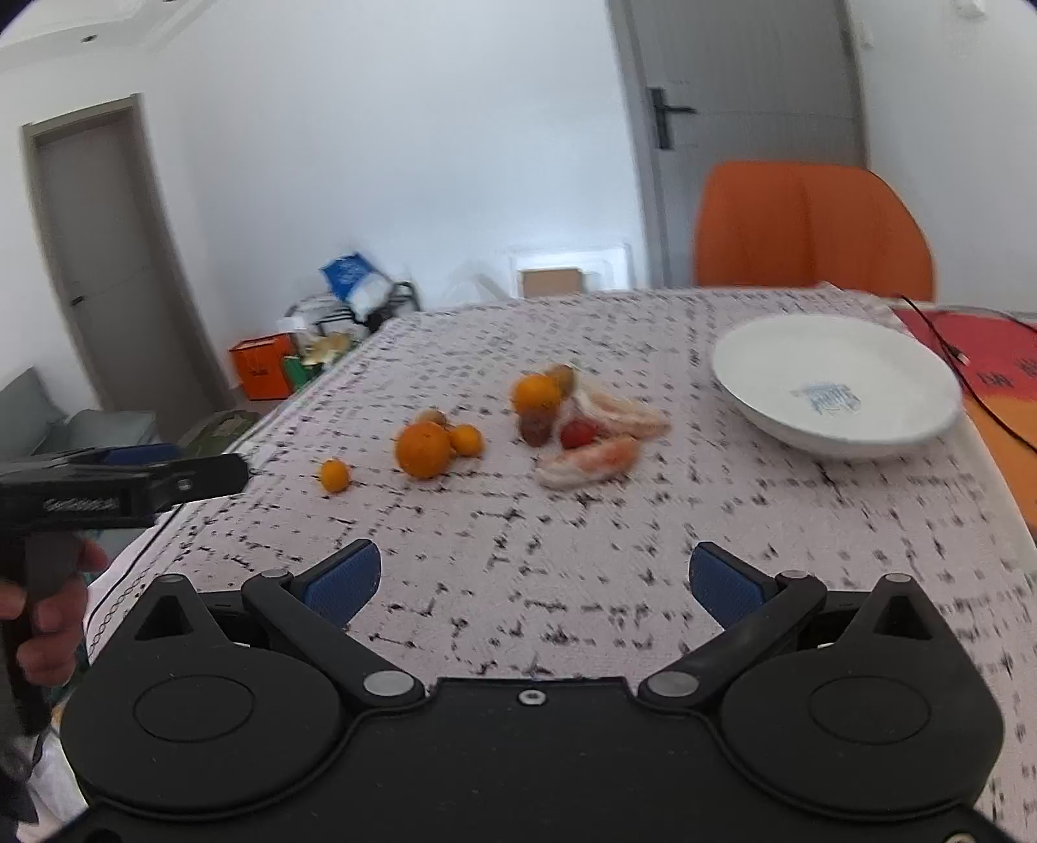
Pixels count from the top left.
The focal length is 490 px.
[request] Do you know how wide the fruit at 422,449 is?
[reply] 4.0 centimetres.
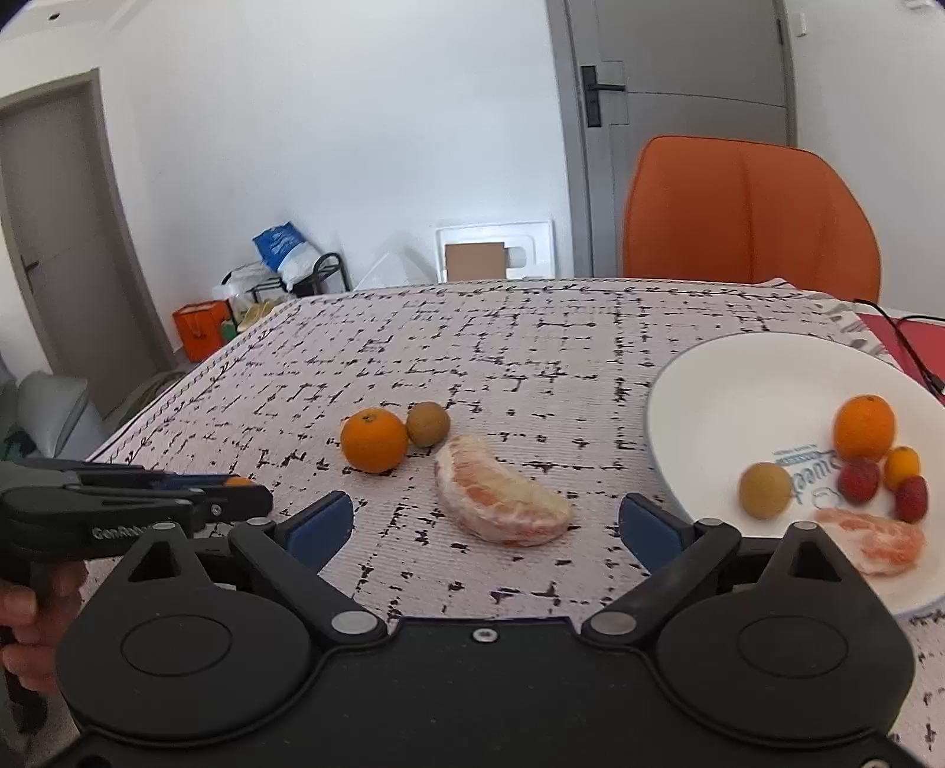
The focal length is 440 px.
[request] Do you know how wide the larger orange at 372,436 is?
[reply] 3.8 centimetres.
